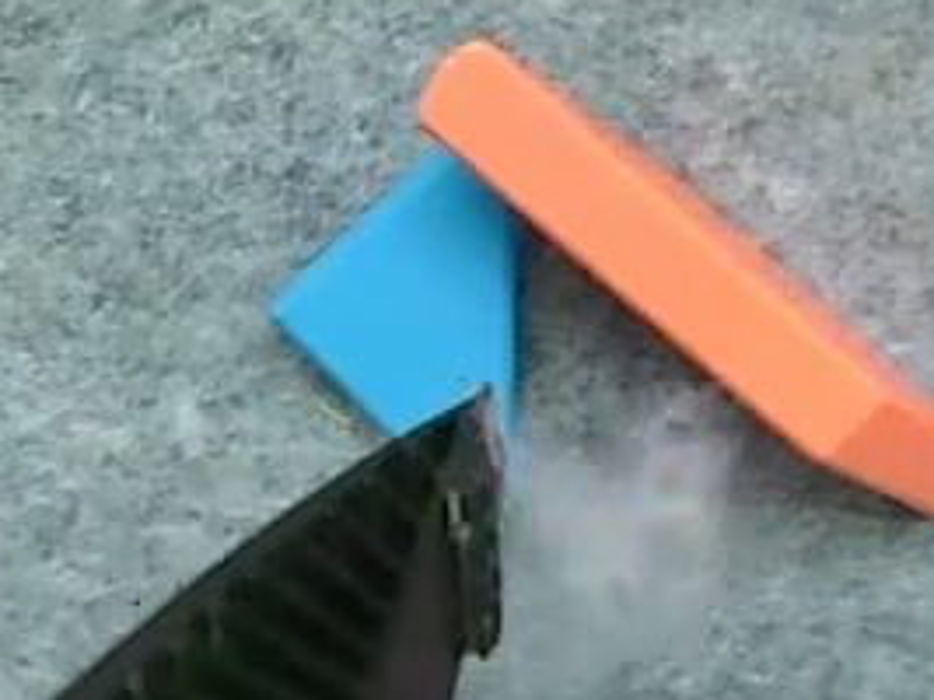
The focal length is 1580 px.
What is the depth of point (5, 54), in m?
0.157
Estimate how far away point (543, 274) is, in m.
0.162
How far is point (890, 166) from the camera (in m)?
0.157
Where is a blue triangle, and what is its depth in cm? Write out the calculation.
Pixel: (404, 309)
Endpoints: (354, 228), (513, 387)
Size in the image = sqrt((513 - 354)**2 + (387 - 228)**2) = 225 px
True size ~ 2.2 cm
Distance = focal length * true size / size in the image = 1580 * 2.2 / 225 = 15.4 cm
